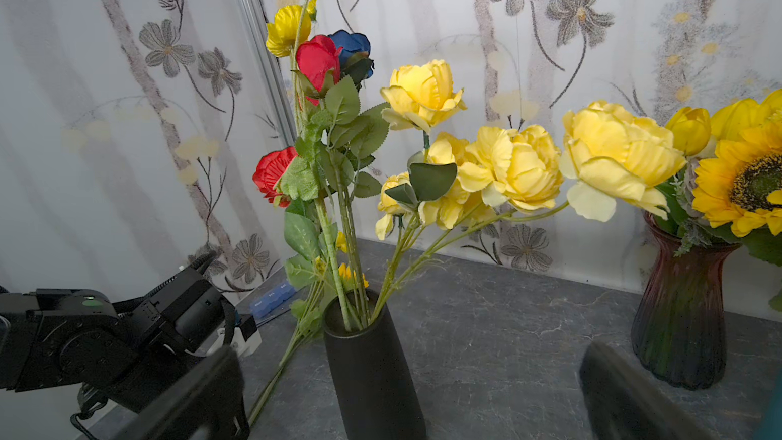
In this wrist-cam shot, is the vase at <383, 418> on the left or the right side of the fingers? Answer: left
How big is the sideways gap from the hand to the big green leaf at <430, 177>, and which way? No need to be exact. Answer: right: 15 millimetres
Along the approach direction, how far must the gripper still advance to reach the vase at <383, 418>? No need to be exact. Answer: approximately 159 millimetres
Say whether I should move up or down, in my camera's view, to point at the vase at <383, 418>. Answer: down
